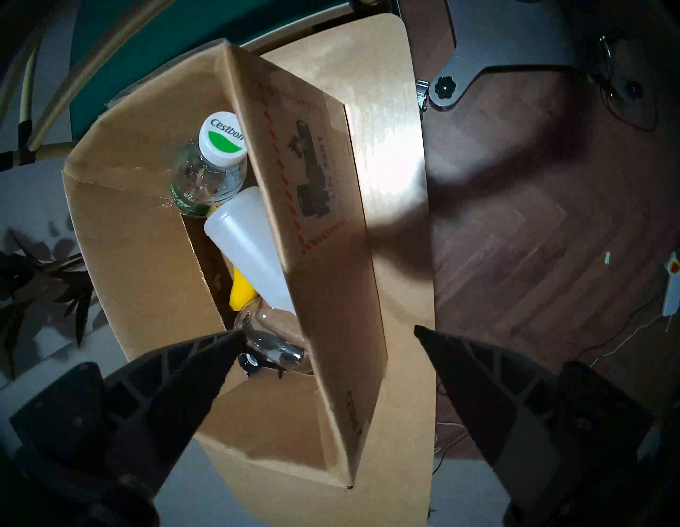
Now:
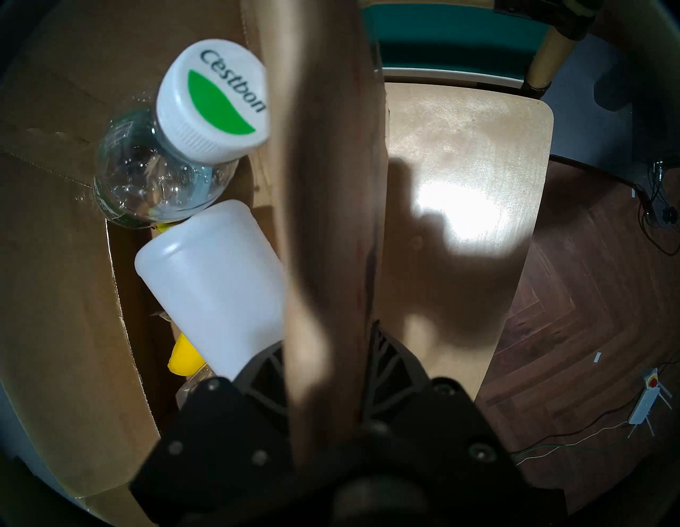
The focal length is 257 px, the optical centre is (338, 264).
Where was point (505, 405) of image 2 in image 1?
[525, 333]
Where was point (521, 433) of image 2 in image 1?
[553, 356]
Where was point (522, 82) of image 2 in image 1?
[350, 4]
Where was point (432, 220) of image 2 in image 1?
hidden
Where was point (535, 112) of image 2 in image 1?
[381, 29]
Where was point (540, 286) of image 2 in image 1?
[522, 204]
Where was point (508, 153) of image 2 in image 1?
[367, 84]
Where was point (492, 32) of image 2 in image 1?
out of view
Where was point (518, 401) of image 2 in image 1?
[538, 325]
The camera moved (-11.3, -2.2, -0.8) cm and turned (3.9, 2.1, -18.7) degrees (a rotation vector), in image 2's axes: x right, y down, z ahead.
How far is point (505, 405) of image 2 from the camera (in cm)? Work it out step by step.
In image 1: (525, 333)
Lens distortion: too large to triangulate
Depth: about 102.5 cm
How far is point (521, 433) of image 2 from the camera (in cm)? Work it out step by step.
In image 1: (553, 356)
Lens distortion: too large to triangulate
Depth: about 101.4 cm
